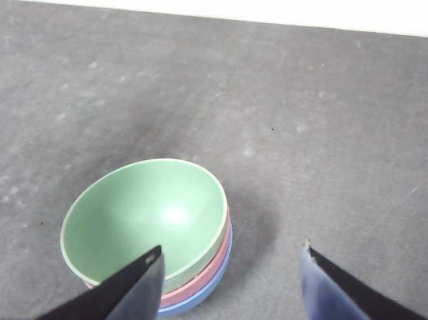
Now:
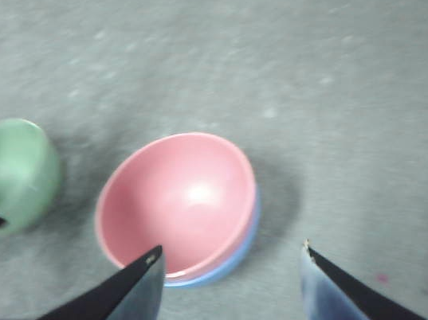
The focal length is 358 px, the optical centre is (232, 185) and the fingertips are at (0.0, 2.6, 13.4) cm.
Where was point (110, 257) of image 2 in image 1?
[80, 276]
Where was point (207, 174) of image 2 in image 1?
[183, 197]
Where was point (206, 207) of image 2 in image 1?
[180, 227]
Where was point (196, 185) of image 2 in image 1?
[171, 206]
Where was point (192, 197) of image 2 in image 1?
[166, 217]
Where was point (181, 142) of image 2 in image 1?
[160, 166]
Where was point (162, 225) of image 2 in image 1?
[134, 244]
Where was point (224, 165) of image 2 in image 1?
[200, 189]
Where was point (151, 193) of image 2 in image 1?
[125, 211]
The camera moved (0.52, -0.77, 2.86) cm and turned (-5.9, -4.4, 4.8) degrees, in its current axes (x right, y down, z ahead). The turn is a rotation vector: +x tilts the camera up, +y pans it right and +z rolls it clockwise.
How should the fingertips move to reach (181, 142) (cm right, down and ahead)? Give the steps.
Same point in image 1: (160, 166)
Lens distortion: small
Corrected for the turn = (160, 166) rotated by (5.9, 4.4, -4.8) degrees = (185, 134)
Disparity in y = 134 - 142 = -8 px, too small to triangulate
Depth by eye ≈ 37.4 cm
Right of the camera = (x - centre x) * depth / focal length = (181 - 232) * 37.4 / 358 = -5.3 cm
Down from the camera = (y - centre y) * depth / focal length = (142 - 185) * 37.4 / 358 = -4.5 cm
Offset = (right, down, depth) - fingertips = (-5.3, -4.5, 37.4) - (0.0, 2.6, 13.4) = (-5.3, -7.1, 24.0) cm
Is that point where the fingertips would close? no
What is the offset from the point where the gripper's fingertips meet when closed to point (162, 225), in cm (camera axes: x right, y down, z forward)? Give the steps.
Same point in image 1: (134, 244)
Lens distortion: small, but the point shifts too little to triangulate reliably
Depth by eye ≈ 39.1 cm
Right of the camera = (x - centre x) * depth / focal length = (162 - 232) * 39.1 / 358 = -7.6 cm
Down from the camera = (y - centre y) * depth / focal length = (225 - 185) * 39.1 / 358 = 4.4 cm
Offset = (right, down, depth) - fingertips = (-7.6, 4.4, 39.1) - (0.0, 2.6, 13.4) = (-7.6, 1.8, 25.7) cm
Is that point where the fingertips would close? no
